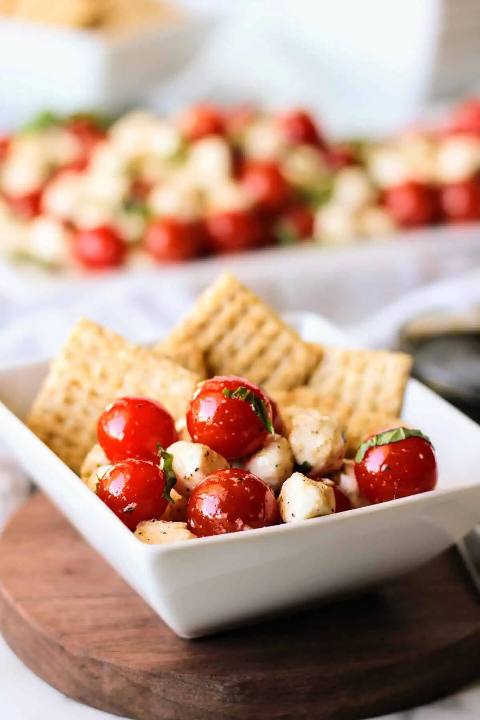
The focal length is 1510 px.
Next, the distance between the mozzarella ball at (x=317, y=442) and the spot at pixel (x=221, y=526). (in cm) No need to be exact.
=> approximately 4 centimetres
Next, the distance between the glossy cherry tomato at (x=230, y=504) and the square cracker at (x=99, y=386). (in cm) No need to be exact.
=> approximately 10 centimetres
Next, the distance between the spot at pixel (x=104, y=373) and the spot at pixel (x=195, y=457). (in cm) No need to be exact.
=> approximately 7 centimetres
Checking: how far is the glossy cherry tomato at (x=230, y=504) from my camera right now, in cm? No need to be exact.
=> approximately 40 centimetres
Tell me how far into the scene the spot at pixel (x=197, y=549) sits, measured from the camera. (in cm) No need to be exact.
=> approximately 38 centimetres
